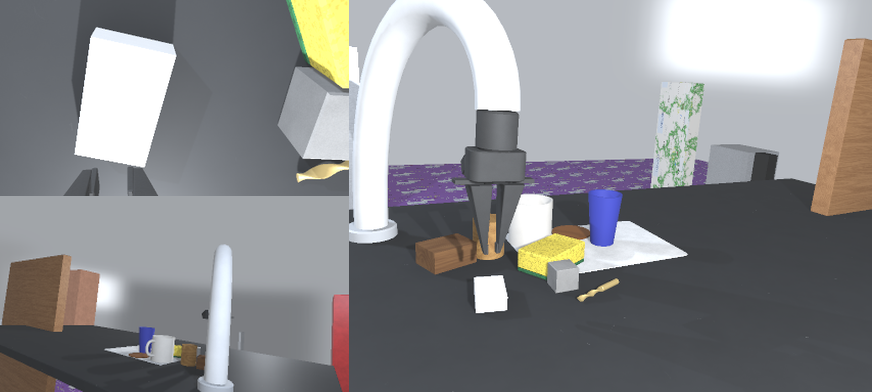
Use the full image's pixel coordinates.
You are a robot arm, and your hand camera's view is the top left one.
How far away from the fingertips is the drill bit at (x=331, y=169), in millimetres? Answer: 162
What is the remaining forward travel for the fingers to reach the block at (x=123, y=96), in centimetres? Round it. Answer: 5
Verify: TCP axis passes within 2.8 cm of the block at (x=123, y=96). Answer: yes
